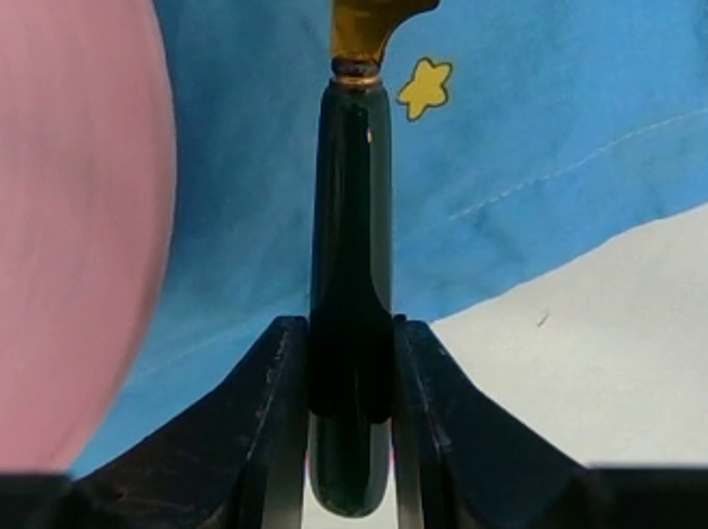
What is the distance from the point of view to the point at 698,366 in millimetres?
249

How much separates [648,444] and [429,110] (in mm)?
154

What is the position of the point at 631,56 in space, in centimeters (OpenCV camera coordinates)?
(5.7, -4.3, 17.1)

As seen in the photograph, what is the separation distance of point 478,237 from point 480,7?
0.176 ft

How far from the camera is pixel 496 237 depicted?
0.617ft

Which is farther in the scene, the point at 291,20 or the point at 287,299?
the point at 287,299

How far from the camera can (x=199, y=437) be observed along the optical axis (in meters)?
0.09

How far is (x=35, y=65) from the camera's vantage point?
0.12 m

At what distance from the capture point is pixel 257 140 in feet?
0.50

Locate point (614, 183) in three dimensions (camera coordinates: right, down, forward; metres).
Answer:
(0.059, -0.018, 0.191)

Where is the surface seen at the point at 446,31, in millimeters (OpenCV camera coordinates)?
(17, -43, 153)

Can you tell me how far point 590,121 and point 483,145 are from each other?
0.083 feet

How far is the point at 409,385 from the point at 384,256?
0.03 meters

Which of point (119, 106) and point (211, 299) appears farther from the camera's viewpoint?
point (211, 299)

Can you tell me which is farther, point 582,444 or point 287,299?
point 582,444

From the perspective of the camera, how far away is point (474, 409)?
0.10 metres

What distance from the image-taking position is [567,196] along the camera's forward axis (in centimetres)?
18.8

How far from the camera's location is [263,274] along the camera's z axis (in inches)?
6.77

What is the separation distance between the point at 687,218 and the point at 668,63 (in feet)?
0.15

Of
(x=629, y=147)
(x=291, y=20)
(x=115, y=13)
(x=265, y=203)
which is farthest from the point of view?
(x=629, y=147)

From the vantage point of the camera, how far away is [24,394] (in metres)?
0.15

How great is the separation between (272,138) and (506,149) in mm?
51

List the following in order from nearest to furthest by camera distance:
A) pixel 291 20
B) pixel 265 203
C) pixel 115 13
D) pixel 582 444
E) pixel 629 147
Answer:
pixel 115 13 < pixel 291 20 < pixel 265 203 < pixel 629 147 < pixel 582 444
